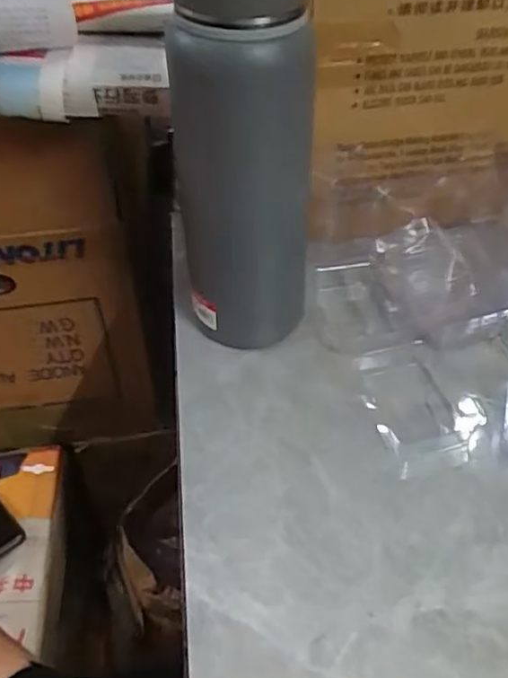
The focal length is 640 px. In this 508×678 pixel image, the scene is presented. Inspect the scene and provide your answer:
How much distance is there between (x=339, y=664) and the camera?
1.025 feet

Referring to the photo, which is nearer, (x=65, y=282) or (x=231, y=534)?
(x=231, y=534)

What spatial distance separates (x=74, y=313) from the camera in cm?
66.0

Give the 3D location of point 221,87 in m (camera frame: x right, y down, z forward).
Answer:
(-0.018, -0.137, 0.344)

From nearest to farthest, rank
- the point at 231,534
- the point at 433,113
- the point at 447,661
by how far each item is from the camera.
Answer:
the point at 447,661 < the point at 231,534 < the point at 433,113

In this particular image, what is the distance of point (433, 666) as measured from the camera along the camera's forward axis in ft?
1.016

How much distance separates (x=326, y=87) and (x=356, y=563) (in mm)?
323

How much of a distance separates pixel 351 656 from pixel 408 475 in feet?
0.376

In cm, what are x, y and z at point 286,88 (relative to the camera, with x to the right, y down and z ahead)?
(1.7, -13.2, 33.0)

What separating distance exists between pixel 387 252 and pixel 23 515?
1.494 ft

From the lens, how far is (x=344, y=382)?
17.04 inches

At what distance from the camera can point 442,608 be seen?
0.329 meters

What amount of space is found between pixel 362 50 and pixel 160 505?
0.516 meters

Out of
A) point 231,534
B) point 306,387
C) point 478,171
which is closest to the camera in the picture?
point 231,534

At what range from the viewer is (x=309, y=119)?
35.6cm

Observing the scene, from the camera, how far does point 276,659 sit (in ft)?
1.034

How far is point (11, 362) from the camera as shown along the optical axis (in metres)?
0.706

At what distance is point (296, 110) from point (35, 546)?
512 millimetres

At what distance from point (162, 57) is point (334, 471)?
29.2cm

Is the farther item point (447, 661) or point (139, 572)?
point (139, 572)

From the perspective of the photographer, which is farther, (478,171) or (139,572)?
(139,572)

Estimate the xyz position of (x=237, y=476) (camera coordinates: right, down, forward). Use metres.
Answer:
(-0.009, 0.082, 0.387)

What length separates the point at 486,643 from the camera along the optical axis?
31.6 centimetres
